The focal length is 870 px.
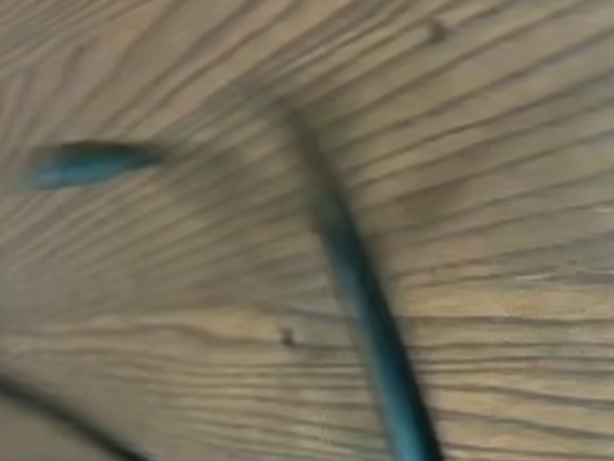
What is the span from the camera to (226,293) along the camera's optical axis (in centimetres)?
35.3

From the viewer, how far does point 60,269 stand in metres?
0.454

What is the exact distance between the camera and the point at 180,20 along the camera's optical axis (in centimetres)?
35.1

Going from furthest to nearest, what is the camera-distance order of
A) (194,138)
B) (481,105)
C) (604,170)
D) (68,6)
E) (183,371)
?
(68,6)
(183,371)
(194,138)
(481,105)
(604,170)

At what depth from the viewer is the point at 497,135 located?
0.803 ft

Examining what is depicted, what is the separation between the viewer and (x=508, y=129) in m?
0.242

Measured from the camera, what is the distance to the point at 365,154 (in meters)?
0.285

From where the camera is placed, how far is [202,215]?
358 millimetres

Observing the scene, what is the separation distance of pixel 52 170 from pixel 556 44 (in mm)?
284

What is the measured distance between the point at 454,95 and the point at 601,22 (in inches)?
2.04

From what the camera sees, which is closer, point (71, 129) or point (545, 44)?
point (545, 44)

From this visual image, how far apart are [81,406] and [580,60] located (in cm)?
32.8

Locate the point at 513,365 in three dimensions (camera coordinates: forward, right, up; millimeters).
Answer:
(250, 61, -40)

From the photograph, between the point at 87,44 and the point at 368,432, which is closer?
the point at 368,432

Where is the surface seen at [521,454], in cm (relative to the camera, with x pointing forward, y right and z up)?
(25.1, 6.4, -6.7)

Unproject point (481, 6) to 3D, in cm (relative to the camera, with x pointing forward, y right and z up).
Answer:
(24.4, 4.9, 6.2)

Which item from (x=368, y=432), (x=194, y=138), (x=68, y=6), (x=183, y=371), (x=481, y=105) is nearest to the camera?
(x=481, y=105)

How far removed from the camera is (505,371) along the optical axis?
252 millimetres

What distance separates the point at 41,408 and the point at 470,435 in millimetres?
300

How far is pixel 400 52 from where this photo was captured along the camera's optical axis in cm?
26.9

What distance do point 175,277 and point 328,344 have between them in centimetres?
9.3

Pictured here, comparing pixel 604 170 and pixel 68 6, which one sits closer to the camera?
pixel 604 170

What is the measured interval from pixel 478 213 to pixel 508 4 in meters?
0.059
